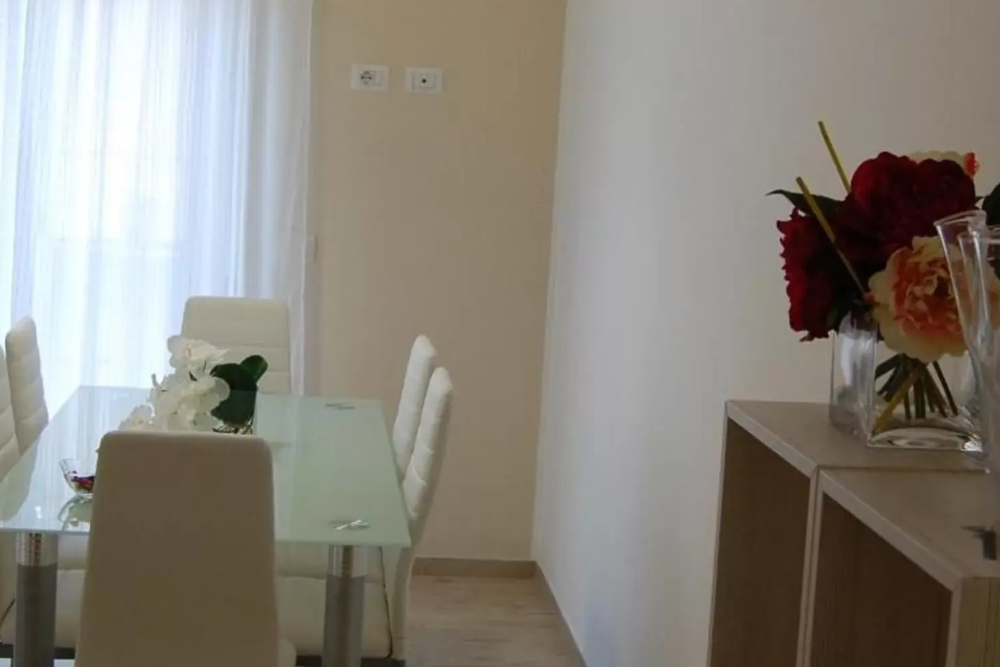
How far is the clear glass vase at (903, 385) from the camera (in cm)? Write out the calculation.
Edges: (829, 389), (974, 388)
Actual span ≈ 15.4 cm
Span in the image = √((974 - 829)² + (389 - 388)²) = 145 px
Focal length ≈ 1490 px
Depth = focal length · actual span / span in the image = 1490 · 15.4 / 145 = 158.2 cm
